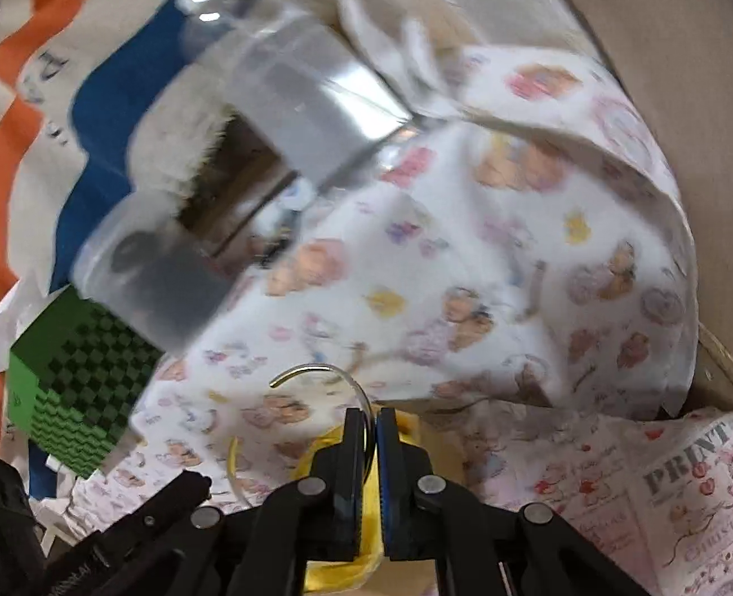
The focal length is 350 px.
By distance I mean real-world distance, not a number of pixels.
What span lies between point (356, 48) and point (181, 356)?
0.717 ft

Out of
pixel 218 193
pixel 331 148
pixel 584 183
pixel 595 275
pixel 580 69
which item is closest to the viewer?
pixel 580 69

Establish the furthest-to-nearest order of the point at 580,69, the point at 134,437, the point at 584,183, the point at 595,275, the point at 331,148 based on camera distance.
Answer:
the point at 134,437 > the point at 331,148 > the point at 595,275 > the point at 584,183 > the point at 580,69

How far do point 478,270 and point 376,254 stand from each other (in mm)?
46

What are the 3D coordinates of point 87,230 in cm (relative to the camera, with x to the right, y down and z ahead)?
(-25.7, -6.9, 23.8)

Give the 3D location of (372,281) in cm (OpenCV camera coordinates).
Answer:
(0.3, -0.8, 16.1)

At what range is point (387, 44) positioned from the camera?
0.13 meters

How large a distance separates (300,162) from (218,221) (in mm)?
127

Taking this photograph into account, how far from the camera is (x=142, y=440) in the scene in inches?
9.67

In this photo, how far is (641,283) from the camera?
0.16m

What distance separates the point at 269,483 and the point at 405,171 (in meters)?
0.27

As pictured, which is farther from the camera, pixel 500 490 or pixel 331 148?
pixel 331 148

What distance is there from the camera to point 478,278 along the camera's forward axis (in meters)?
0.15

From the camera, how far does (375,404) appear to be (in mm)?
203

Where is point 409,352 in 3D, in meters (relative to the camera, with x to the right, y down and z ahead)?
(0.023, 0.029, 0.181)

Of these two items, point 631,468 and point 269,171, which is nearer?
point 631,468

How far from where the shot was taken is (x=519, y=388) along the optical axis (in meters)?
0.20

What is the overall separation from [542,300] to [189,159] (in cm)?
22.1

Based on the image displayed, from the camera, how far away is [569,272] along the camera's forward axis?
157 millimetres

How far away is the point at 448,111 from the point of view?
131mm

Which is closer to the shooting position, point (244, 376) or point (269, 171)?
point (244, 376)

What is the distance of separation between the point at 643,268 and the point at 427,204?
14.0 cm

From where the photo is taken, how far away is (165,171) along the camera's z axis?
0.19 m
